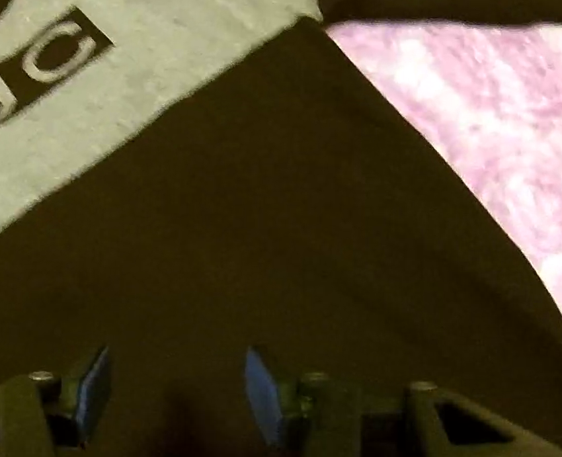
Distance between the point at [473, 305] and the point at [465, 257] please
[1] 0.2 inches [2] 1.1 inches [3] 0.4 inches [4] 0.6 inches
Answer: 2
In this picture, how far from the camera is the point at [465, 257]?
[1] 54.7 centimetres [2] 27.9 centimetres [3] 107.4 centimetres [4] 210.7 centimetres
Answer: 2
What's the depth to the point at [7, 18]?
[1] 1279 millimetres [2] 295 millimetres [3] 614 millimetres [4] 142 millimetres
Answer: 2
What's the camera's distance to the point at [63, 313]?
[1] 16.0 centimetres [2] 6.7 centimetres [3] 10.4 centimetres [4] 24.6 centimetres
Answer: 4
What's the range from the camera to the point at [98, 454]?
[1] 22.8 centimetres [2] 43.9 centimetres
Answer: 1
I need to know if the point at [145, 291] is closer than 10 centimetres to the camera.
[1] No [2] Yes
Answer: 1
